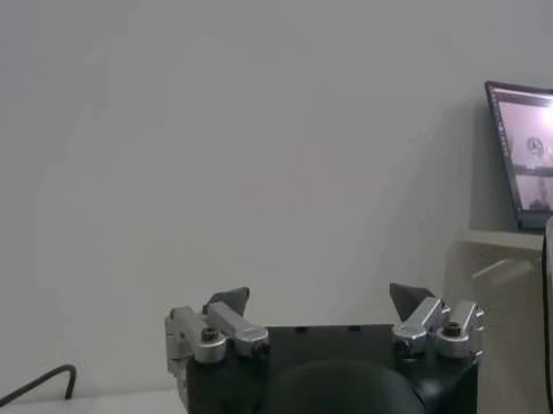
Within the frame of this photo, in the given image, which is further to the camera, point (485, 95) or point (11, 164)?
point (485, 95)

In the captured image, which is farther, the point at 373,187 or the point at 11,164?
the point at 373,187

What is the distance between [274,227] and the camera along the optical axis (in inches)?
23.76

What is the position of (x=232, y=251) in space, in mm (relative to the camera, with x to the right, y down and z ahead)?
(-66, 69, 588)

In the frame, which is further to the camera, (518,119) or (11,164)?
(518,119)

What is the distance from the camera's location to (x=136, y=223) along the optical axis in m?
0.556

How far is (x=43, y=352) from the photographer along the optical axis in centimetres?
53.8

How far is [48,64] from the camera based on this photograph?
52.4 cm

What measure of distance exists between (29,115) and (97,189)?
123 mm

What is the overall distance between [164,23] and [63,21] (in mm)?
128

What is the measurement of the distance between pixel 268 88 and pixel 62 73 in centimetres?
28.2

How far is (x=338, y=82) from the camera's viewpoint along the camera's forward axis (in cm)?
62.8

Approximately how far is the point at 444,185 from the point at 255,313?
1.372 ft

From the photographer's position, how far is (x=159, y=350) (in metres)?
0.568

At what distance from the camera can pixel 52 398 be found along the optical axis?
542mm

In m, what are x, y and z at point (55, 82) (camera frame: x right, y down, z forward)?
(-0.292, -0.165, 0.526)

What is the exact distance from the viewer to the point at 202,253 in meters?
0.578

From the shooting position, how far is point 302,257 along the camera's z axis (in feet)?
2.023

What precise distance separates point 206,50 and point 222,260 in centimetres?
31.8

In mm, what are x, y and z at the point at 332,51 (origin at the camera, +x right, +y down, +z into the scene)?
(96, -263, 625)

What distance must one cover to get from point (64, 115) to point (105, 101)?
0.176 feet
